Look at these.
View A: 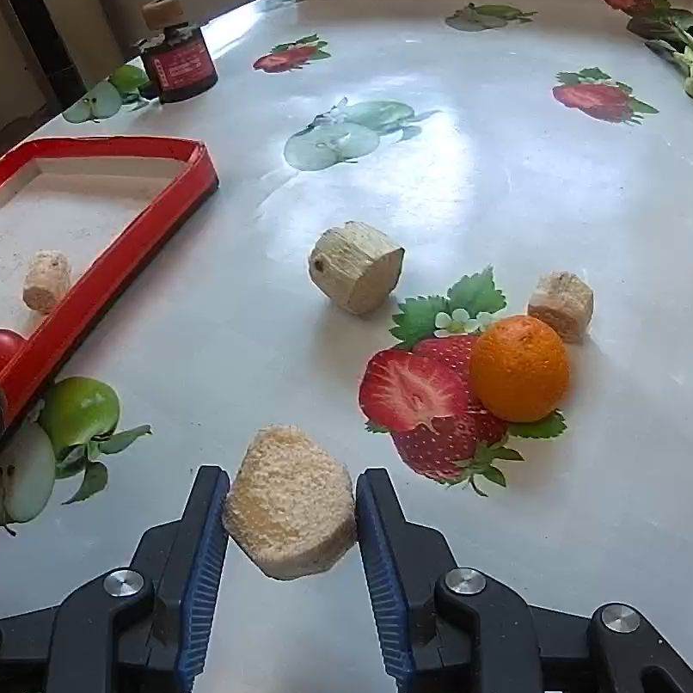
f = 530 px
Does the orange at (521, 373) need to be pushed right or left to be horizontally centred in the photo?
left

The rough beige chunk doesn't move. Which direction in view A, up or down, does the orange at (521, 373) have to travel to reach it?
down

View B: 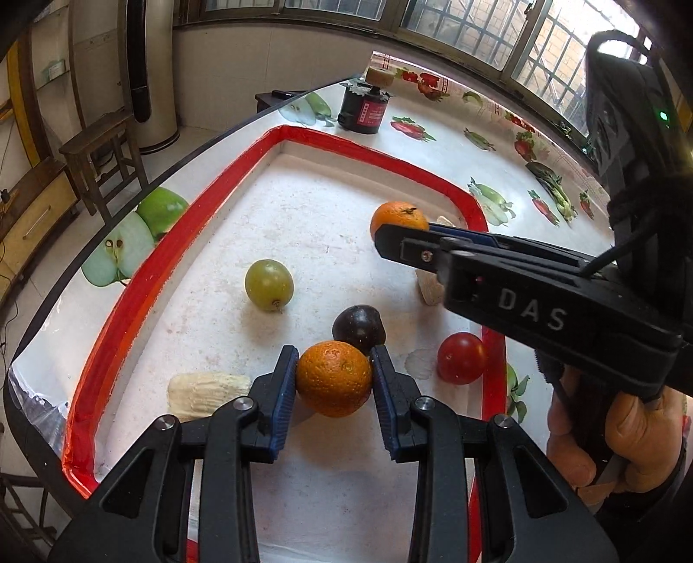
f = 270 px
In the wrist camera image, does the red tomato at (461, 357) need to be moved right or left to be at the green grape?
left

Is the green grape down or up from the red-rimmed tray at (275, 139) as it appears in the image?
down

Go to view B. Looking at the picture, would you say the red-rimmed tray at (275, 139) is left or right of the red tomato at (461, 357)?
left

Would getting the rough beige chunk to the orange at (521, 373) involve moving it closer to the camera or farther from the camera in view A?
farther

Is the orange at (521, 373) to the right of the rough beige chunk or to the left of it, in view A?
right

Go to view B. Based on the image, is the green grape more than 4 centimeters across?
no

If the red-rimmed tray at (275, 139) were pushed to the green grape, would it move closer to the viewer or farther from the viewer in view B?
closer

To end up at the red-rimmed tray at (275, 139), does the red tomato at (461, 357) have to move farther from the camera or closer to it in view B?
farther

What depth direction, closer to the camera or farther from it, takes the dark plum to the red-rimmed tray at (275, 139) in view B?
farther

